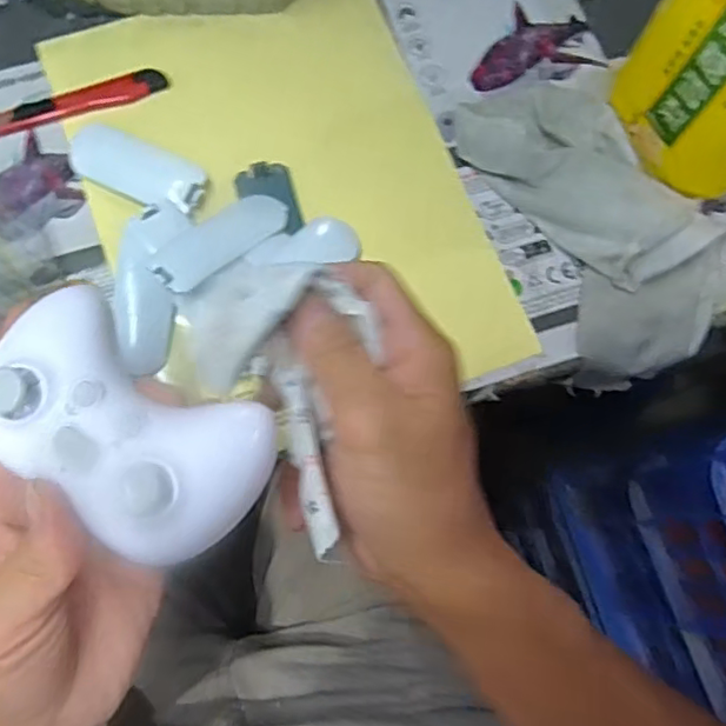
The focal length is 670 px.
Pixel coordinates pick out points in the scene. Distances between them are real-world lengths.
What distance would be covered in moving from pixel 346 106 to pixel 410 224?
8.4 centimetres

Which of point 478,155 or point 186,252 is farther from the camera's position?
point 478,155

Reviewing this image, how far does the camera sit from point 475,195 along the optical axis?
407 millimetres

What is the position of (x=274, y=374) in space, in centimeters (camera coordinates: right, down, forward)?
(-3.7, 0.5, 26.9)

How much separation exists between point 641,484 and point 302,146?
39.4 centimetres

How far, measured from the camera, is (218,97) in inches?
16.05

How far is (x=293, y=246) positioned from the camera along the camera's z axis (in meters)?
0.374

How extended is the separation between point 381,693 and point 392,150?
355mm

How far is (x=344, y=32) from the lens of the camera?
428 millimetres

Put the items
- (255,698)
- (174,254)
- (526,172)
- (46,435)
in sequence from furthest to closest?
1. (255,698)
2. (526,172)
3. (174,254)
4. (46,435)

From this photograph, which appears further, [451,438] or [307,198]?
[307,198]

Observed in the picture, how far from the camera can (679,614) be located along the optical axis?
0.556m

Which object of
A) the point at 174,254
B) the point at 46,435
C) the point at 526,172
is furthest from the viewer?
the point at 526,172

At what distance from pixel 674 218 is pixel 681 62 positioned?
7.5 centimetres

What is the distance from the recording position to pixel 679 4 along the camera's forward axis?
343 mm

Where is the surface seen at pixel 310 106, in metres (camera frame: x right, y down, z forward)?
(-0.036, -0.155, 0.418)

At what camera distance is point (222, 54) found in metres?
0.415

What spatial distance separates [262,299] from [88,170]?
199 millimetres

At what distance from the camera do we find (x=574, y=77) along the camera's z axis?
1.417 ft

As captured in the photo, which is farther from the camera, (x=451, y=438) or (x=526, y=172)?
(x=526, y=172)

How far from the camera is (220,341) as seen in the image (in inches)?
9.88

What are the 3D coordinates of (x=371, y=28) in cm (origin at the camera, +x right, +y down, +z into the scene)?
(0.2, -20.6, 43.0)

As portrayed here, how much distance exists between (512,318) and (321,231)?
0.389 ft
